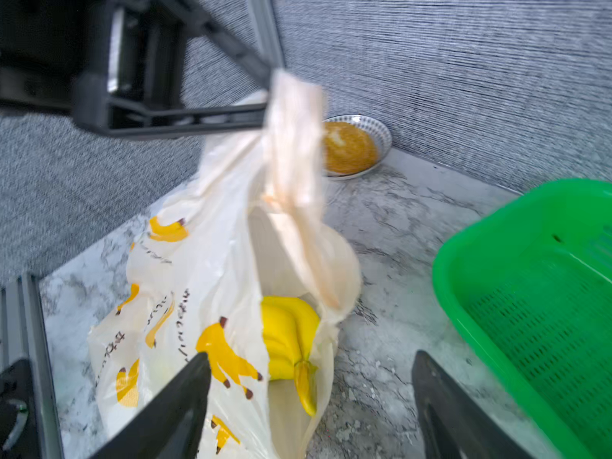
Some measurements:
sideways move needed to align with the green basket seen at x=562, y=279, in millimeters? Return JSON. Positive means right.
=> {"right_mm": 333}
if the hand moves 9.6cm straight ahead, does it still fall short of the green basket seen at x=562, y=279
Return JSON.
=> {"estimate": true}
